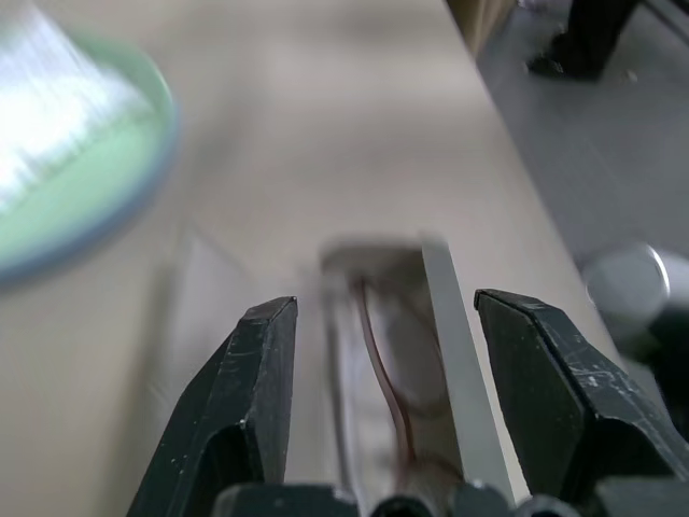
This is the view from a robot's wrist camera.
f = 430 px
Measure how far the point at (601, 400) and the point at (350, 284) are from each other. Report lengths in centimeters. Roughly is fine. 16 centimeters.
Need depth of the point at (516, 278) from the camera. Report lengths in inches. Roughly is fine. 9 inches.
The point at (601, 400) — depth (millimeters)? 62 millimeters.
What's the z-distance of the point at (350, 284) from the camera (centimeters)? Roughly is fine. 22 centimeters.
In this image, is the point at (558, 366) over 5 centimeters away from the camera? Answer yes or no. Yes.
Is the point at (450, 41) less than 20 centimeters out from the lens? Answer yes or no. No.
